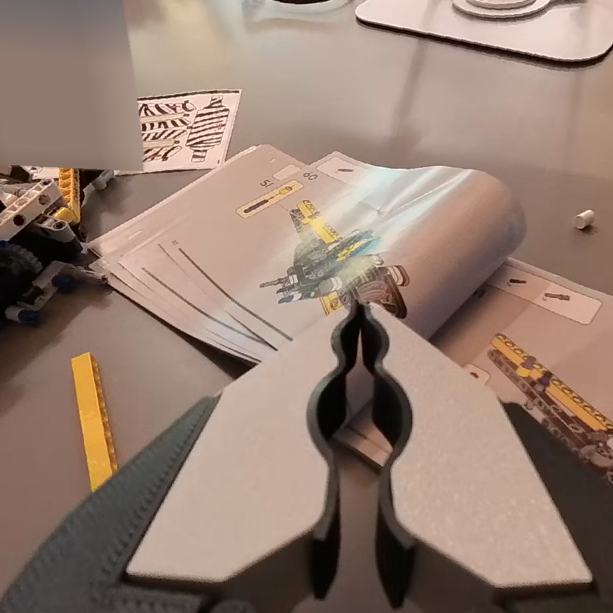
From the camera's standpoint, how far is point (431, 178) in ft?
0.807

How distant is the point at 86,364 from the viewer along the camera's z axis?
231 millimetres

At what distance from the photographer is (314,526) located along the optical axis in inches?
2.70

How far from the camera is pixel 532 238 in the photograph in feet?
0.819

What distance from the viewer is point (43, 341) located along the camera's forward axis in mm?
253

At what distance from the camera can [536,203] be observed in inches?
10.53

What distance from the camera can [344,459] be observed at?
0.184 meters

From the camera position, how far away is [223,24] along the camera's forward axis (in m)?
0.502

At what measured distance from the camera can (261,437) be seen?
86 millimetres
